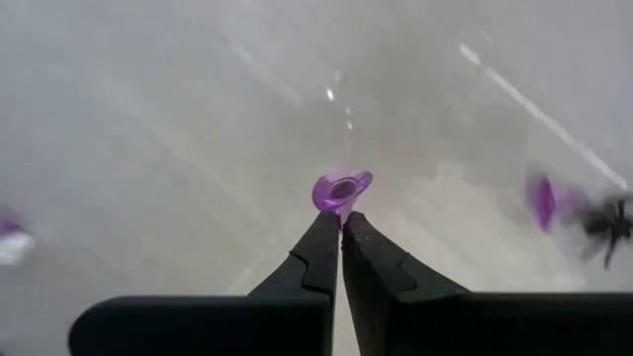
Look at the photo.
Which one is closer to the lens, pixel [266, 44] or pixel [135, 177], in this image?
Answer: pixel [266, 44]
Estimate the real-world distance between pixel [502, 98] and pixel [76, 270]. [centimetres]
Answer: 28.0 cm
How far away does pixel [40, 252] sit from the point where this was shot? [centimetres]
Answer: 23.1 cm
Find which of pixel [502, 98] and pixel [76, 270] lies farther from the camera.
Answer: pixel [76, 270]
